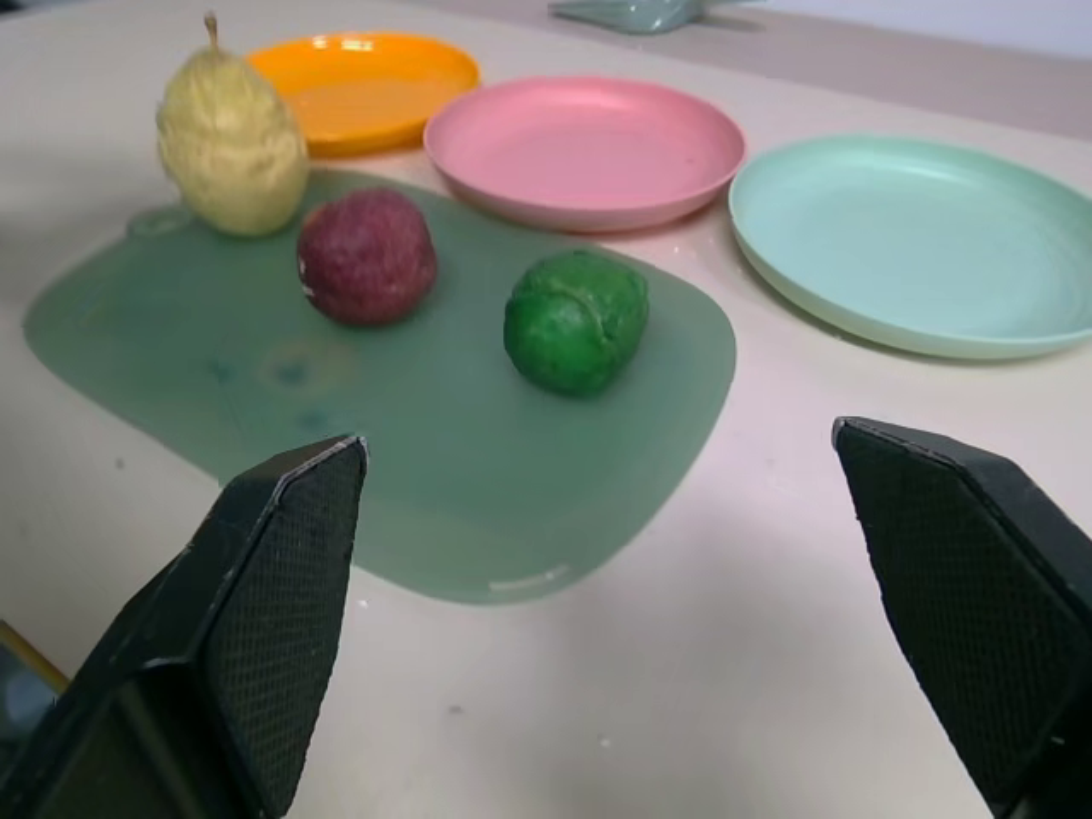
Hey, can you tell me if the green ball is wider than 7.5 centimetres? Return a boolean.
False
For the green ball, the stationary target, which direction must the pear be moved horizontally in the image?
Right
